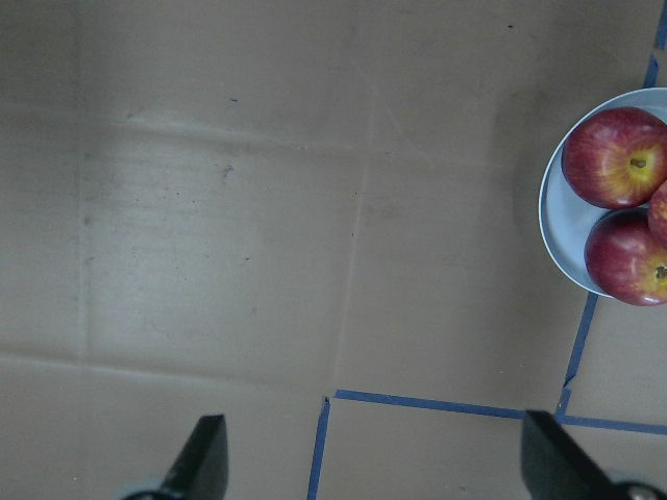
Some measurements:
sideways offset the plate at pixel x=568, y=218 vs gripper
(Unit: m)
Right 0.195 metres.
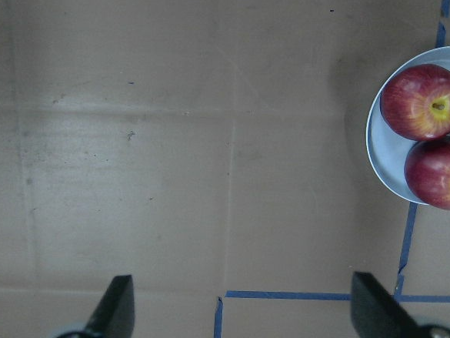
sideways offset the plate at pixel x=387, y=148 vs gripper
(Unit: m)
Right 0.192 metres.
